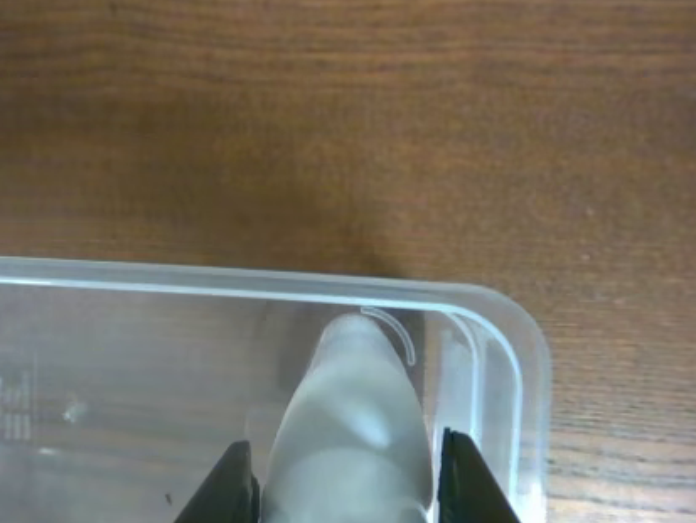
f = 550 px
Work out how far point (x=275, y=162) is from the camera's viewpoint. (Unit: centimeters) approx. 22.4 centimeters
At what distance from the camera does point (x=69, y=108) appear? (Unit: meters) approx. 0.224 meters
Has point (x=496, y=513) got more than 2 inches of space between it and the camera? yes
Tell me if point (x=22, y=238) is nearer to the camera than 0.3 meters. yes
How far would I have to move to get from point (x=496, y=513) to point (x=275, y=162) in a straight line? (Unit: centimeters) approx. 17.9 centimeters
